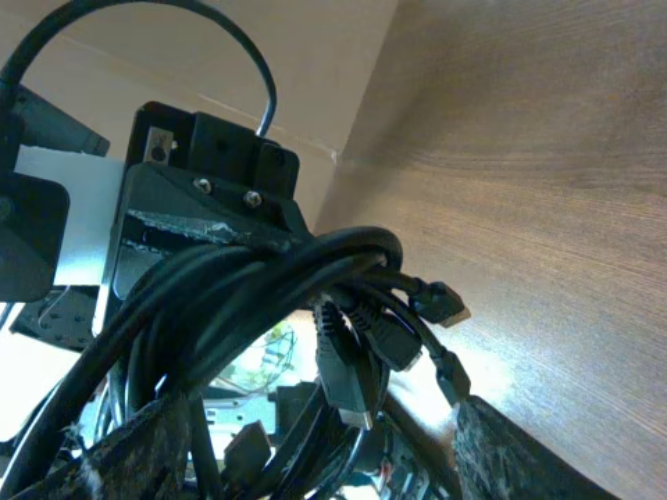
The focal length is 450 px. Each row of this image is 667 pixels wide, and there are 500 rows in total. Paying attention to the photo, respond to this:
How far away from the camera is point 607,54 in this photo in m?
0.452

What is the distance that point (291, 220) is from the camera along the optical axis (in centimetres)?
17.1

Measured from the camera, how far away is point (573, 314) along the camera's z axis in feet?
1.315

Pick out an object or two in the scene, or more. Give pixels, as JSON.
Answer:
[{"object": "cables", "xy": [234, 313]}]

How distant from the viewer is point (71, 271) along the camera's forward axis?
17.0cm

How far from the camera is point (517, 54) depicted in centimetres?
57.7

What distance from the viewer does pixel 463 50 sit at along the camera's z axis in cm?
69.6

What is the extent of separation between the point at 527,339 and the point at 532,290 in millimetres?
48

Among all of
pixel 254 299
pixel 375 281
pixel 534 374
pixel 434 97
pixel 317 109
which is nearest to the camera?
pixel 254 299

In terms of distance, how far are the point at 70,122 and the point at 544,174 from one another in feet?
1.435

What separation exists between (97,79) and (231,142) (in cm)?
81.3

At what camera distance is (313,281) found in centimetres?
12.3

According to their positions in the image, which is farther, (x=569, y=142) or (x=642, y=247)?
(x=569, y=142)

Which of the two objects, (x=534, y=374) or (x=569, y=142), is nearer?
(x=534, y=374)

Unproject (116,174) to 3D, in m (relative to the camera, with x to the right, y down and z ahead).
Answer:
(-0.084, -0.029, 0.172)

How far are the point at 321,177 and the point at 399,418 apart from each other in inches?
23.65

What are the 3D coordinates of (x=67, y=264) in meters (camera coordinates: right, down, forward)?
(-0.100, 0.005, 0.168)

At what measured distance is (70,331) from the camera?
0.280m
